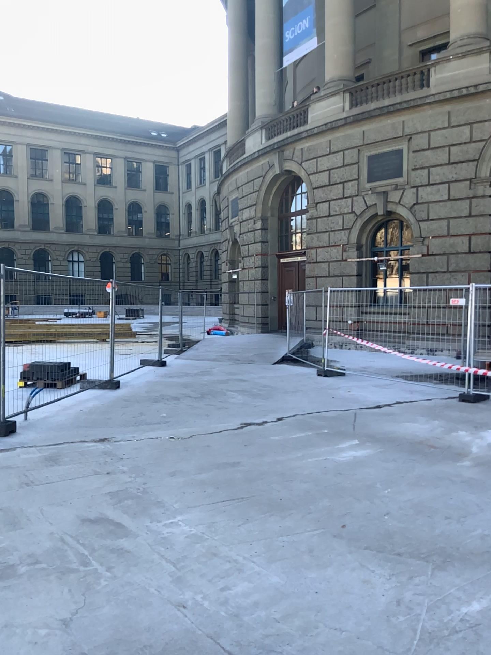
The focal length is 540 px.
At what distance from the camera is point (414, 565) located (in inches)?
126

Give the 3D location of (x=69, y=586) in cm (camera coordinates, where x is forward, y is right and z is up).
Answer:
(290, -95, -144)

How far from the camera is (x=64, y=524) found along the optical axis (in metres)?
3.68

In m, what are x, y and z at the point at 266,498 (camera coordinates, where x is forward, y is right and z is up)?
(4.24, 0.17, -1.41)

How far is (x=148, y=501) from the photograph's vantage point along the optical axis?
4137mm

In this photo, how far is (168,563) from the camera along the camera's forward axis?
10.4 ft

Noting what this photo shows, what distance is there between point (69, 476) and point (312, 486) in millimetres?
2102

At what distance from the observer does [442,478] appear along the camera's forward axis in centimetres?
472

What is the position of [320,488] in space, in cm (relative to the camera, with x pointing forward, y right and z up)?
(449, 63, -141)

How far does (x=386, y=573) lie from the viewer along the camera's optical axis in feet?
10.2

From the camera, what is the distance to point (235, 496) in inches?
169

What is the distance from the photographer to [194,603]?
9.03 feet

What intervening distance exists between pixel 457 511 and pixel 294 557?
148 centimetres

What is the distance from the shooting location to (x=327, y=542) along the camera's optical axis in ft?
11.4
